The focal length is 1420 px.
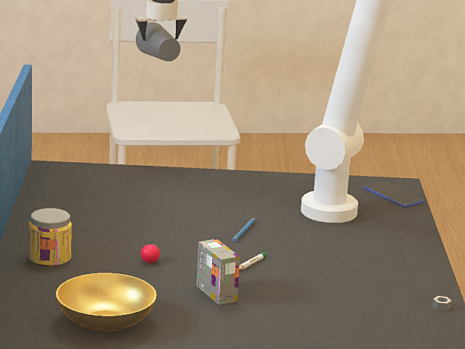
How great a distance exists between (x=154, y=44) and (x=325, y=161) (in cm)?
50.1

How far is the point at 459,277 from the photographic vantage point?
5.006 metres

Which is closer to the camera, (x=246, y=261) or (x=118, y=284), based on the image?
(x=118, y=284)

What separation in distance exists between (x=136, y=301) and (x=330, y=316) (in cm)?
38.2

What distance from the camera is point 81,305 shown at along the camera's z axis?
2749 millimetres

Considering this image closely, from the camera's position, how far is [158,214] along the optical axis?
127.53 inches

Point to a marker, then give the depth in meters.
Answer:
(252, 261), 2.998 meters

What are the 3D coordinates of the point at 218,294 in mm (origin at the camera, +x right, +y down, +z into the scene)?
(-28, 238, 2807)

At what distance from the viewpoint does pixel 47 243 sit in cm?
291.6

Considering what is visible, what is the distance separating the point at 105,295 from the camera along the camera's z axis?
2.778 metres

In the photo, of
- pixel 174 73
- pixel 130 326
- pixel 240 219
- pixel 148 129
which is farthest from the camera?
pixel 174 73

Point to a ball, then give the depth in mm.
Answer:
[150, 253], 2962 mm

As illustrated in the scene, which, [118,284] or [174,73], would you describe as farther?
[174,73]

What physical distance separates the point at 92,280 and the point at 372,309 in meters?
0.558

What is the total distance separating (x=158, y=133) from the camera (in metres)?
4.879

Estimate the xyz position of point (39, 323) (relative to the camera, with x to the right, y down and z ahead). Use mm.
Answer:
(-366, 282, 2696)

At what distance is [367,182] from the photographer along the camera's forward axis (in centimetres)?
350.8

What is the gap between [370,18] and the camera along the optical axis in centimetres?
307.4

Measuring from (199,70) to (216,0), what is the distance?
1153mm
